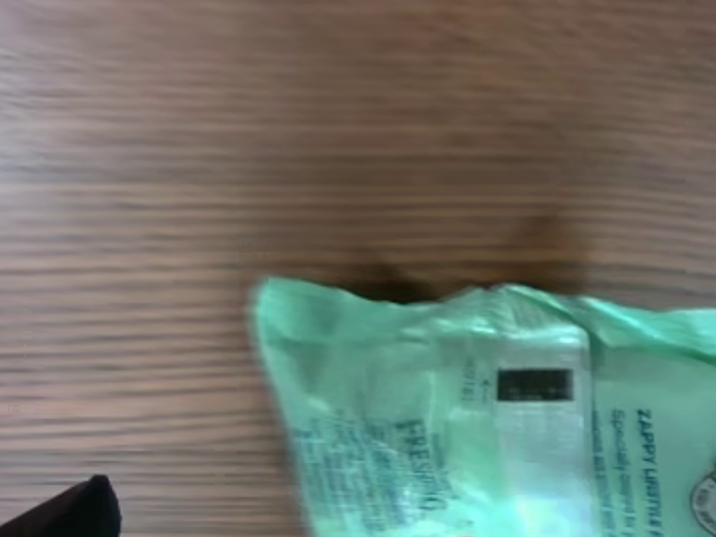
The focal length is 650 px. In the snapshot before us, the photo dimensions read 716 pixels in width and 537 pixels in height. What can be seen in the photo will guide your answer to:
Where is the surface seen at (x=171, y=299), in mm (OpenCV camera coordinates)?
(-34, 6, 124)

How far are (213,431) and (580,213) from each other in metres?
0.082

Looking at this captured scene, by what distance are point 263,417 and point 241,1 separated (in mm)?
76

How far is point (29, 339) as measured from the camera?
127 mm

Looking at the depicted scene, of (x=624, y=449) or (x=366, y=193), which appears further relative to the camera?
(x=366, y=193)

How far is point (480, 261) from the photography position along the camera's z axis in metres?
0.120

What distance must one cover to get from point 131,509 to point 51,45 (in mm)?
89

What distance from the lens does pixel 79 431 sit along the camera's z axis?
0.431ft

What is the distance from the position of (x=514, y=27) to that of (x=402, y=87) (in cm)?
2.2

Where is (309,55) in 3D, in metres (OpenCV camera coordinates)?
(-0.008, -0.036, 0.113)

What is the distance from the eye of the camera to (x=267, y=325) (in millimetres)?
121

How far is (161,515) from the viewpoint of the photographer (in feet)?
0.444

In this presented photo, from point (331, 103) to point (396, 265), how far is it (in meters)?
0.031

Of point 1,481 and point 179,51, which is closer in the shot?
point 179,51

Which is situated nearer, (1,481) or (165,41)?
(165,41)

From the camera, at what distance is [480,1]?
0.357 ft

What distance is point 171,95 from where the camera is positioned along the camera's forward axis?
115mm

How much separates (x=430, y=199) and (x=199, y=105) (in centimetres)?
4.3

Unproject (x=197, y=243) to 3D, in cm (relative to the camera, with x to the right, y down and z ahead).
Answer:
(-2.9, -0.4, 12.1)

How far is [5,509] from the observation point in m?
0.136

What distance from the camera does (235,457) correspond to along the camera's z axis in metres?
0.131
